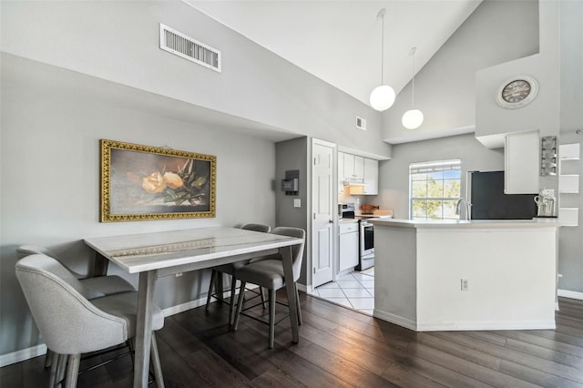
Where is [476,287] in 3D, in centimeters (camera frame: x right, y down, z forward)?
(184, 93, 253)

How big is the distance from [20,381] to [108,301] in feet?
3.15

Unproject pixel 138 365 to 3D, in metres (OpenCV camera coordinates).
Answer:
(-0.88, 0.99, 1.46)

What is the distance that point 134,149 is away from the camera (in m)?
2.60

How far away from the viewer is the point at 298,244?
2.58 meters

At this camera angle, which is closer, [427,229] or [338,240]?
[427,229]

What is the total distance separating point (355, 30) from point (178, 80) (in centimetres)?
252

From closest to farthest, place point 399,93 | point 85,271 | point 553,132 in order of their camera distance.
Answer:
point 85,271
point 553,132
point 399,93

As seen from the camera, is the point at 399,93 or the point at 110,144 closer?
the point at 110,144

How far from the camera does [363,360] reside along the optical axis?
204cm

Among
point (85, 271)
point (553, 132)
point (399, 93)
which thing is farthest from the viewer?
point (399, 93)

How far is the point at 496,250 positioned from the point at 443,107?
2926 millimetres

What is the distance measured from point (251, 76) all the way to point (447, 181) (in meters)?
4.21

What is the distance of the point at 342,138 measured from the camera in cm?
424

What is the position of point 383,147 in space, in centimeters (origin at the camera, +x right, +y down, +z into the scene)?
(196, -99, 539)

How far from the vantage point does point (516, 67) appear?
11.0ft

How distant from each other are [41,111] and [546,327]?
506cm

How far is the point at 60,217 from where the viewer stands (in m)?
2.24

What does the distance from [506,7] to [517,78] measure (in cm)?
146

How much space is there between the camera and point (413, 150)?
212 inches

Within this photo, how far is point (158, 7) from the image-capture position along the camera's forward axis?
7.27 feet

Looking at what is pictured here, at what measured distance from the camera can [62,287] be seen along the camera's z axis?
130cm

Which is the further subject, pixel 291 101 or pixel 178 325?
pixel 291 101
